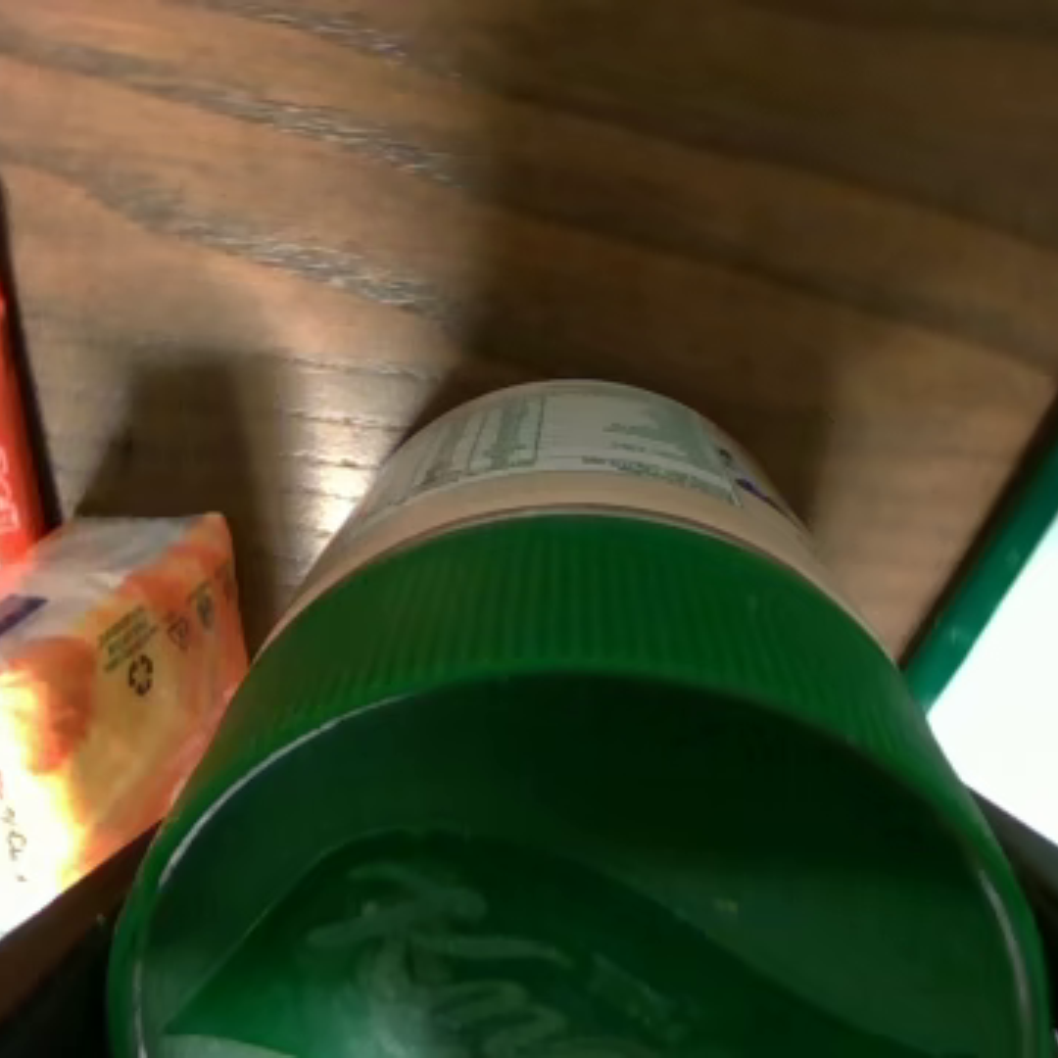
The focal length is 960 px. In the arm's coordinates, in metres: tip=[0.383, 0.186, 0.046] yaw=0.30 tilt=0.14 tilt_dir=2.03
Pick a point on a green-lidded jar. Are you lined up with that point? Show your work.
Green-lidded jar: pixel (571, 780)
Going straight down, the gripper lands at: (555, 648)
Offset right in the picture: about 0.002 m
Offset up in the picture: about 0.028 m (as if seen from straight overhead; perspective puts the point's pixel below the landing spot)
Picture right, in the arm's axes = (cos(yaw), sin(yaw)) = (cos(0.30), sin(0.30)) = (0.955, 0.296)
Picture up, in the arm's axes = (-sin(yaw), cos(yaw)) = (-0.296, 0.955)
Move = offset right * picture right + offset up * picture up = 0.002 * (0.955, 0.296) + 0.028 * (-0.296, 0.955) = (-0.006, 0.027) m
Goal = tip + move = (0.383, 0.186) + (-0.006, 0.027) = (0.377, 0.213) m
Distance to move = sqrt((-0.006)^2 + 0.027^2) = 0.028 m
Lined up (within 0.02 m)? 0.028 >= 0.02, so no
